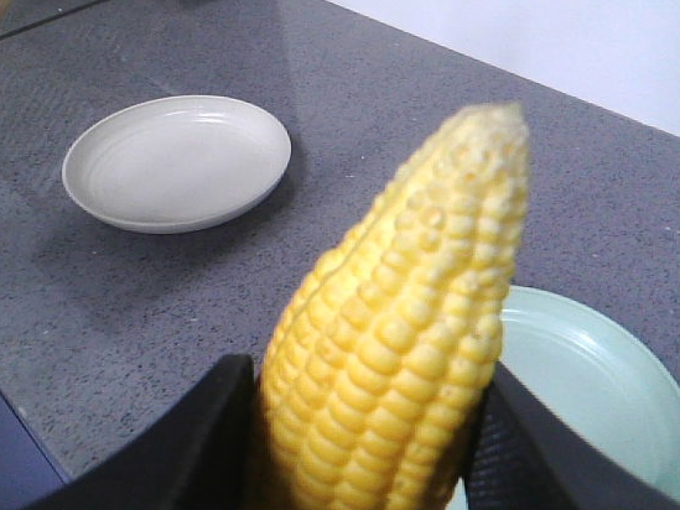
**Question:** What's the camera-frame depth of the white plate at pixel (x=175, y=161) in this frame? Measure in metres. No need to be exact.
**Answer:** 0.60 m

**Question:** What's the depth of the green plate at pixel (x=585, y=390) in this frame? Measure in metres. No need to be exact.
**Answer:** 0.39 m

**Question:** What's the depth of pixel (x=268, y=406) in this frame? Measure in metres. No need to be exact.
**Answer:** 0.10 m

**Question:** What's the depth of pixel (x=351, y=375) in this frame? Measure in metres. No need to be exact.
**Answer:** 0.09 m

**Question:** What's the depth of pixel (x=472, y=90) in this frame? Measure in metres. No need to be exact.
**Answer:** 0.66 m

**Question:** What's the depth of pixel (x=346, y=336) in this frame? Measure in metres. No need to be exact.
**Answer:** 0.09 m

